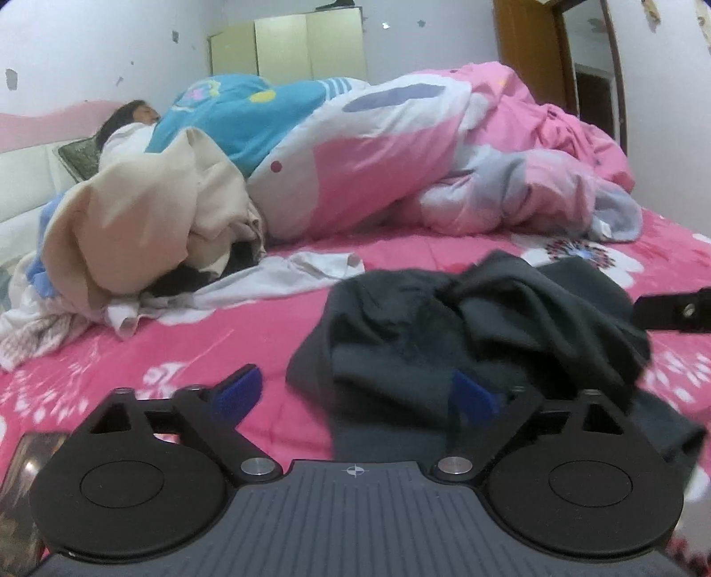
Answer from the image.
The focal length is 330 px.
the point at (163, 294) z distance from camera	41.4 cm
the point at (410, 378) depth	16.2 cm
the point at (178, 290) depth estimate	41.9 cm
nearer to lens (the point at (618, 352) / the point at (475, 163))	the point at (618, 352)
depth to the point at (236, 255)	50.5 cm
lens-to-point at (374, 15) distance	183.3 cm
